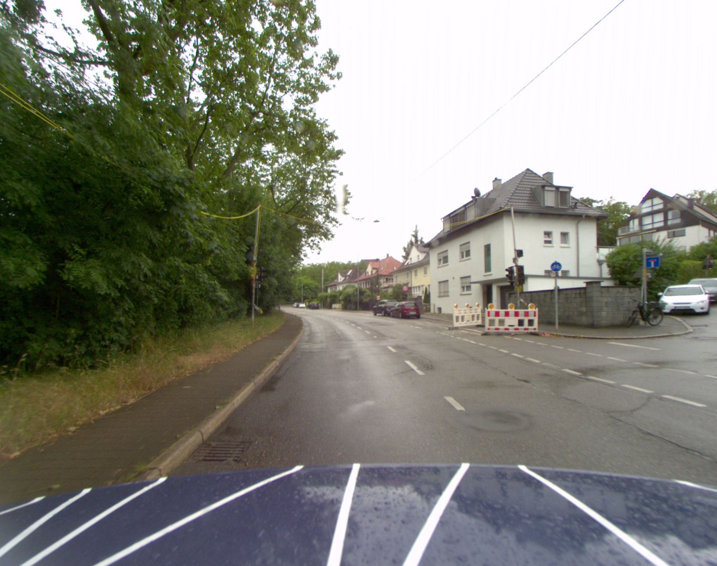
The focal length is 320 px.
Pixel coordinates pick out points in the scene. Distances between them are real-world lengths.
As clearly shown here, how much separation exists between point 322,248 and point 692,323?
955 inches

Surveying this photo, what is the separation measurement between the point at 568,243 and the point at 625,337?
15065 mm

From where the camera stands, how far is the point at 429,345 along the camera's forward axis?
11.7m

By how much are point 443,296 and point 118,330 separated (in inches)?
1156

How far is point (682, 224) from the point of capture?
4800 cm

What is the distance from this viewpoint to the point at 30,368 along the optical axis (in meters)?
4.92

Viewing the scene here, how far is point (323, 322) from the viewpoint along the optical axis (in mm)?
25152

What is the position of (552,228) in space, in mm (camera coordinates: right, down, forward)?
(14187, -3935, 23963)

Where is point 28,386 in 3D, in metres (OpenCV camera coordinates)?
(-5.49, 1.73, 5.25)

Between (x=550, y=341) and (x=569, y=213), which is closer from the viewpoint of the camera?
(x=550, y=341)

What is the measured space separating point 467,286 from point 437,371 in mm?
21914

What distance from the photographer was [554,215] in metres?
23.6

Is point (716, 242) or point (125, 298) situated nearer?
point (125, 298)

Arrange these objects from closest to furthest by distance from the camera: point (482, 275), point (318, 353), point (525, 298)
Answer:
1. point (318, 353)
2. point (525, 298)
3. point (482, 275)

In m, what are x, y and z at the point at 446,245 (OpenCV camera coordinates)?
(8.61, -3.63, 31.79)

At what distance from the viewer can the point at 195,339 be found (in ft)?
27.4

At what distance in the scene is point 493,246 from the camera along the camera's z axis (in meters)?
24.5

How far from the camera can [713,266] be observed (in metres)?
27.6

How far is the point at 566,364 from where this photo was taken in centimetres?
807

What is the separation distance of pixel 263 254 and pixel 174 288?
5.99m

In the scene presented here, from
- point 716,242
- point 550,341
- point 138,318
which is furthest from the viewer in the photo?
point 716,242

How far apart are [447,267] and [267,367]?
26.4 metres

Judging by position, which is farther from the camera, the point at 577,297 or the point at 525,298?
the point at 525,298
